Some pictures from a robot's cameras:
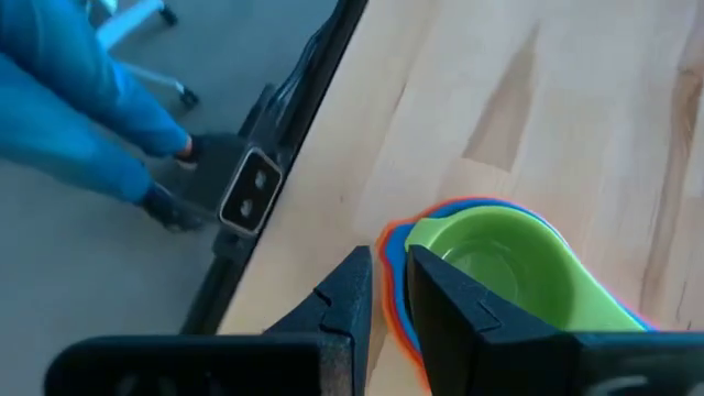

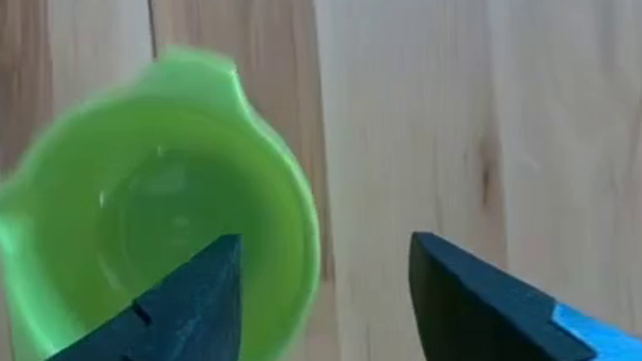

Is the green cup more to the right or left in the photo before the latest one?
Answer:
Right.
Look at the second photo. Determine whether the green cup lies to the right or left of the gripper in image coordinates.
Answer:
Left.
